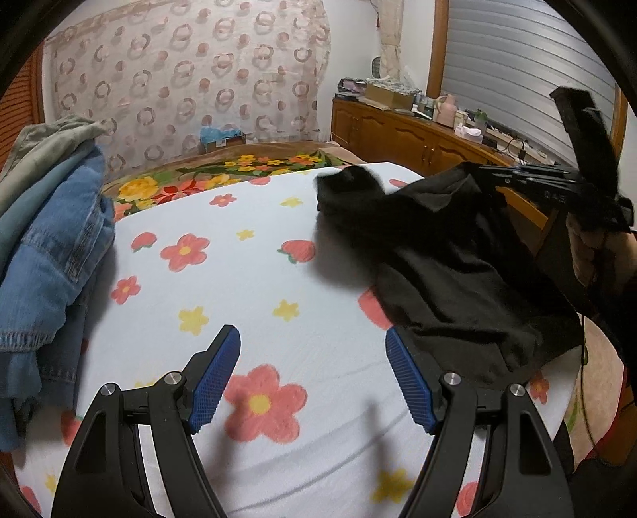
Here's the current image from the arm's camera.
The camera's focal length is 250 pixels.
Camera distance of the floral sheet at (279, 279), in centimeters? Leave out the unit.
20.3

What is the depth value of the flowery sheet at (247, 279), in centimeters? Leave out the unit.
20.1

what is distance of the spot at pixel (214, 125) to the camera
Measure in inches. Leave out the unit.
60.5

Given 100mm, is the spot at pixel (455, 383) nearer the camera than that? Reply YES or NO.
YES

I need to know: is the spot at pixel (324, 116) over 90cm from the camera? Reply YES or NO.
YES

